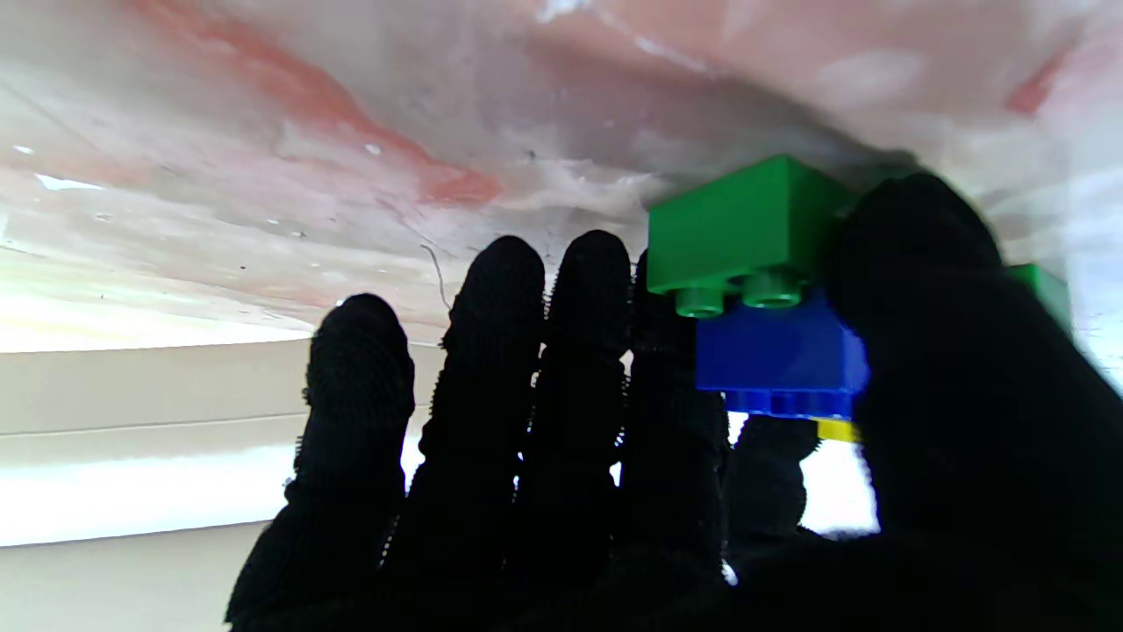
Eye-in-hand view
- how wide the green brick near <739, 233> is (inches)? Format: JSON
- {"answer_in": 1.3}
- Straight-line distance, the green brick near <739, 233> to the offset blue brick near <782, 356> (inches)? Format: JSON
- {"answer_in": 1.0}
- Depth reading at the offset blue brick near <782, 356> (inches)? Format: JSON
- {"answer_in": 3.6}
